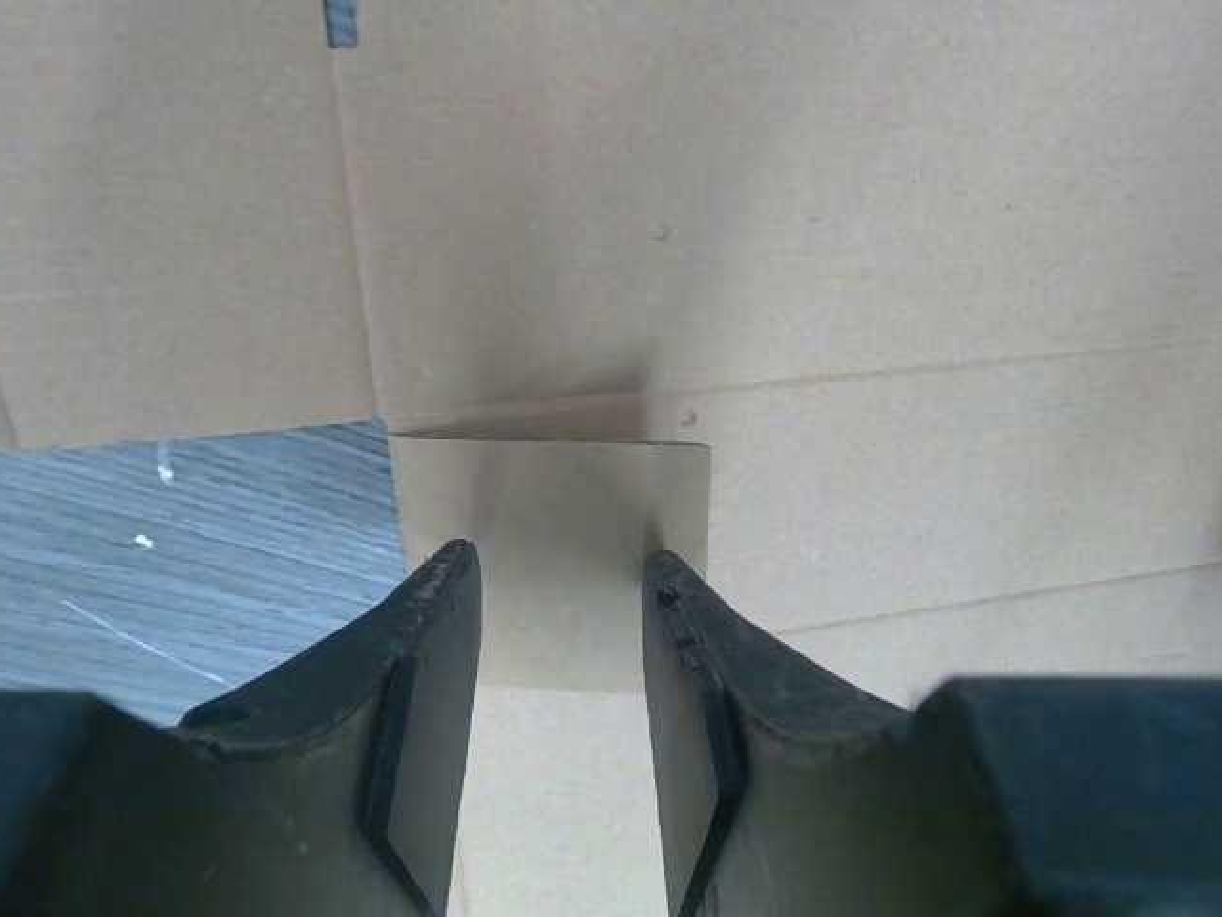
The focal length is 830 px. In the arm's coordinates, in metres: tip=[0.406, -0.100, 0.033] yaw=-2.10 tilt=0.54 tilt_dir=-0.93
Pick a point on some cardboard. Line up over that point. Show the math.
Cardboard: at (568, 507)
Where the gripper would land: (553, 556)
Error right in the picture: about 0.003 m
Error up in the picture: about 0.010 m
Picture right, in the arm's axes = (cos(yaw), sin(yaw)) = (cos(-2.10), sin(-2.10)) = (-0.505, -0.863)
Picture up, in the arm's axes = (-sin(yaw), cos(yaw)) = (0.863, -0.505)
Move = error right * picture right + error up * picture up = 0.003 * (-0.505, -0.863) + 0.010 * (0.863, -0.505) = (0.007, -0.008) m
New position = tip + move = (0.406, -0.100) + (0.007, -0.008) = (0.413, -0.108) m
Distance to move = sqrt(0.007^2 + (-0.008)^2) = 0.011 m
Lined up to begin with (within 0.02 m)? 0.011 < 0.02, so yes
